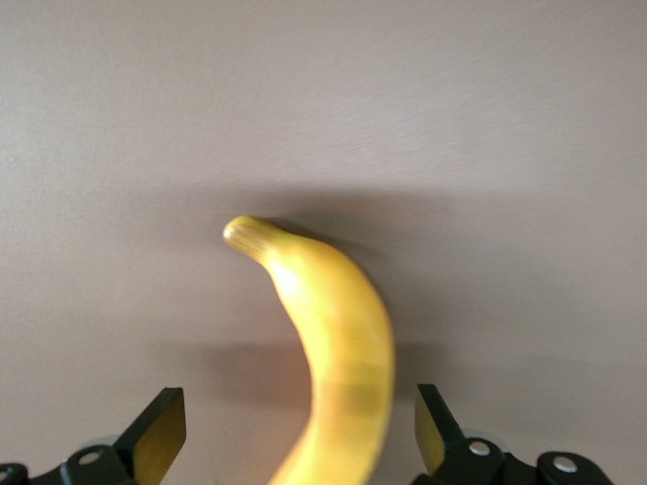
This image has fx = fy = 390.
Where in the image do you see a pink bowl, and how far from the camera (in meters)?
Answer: Can't see any pink bowl
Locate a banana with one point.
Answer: (339, 344)
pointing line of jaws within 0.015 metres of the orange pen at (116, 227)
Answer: Not visible
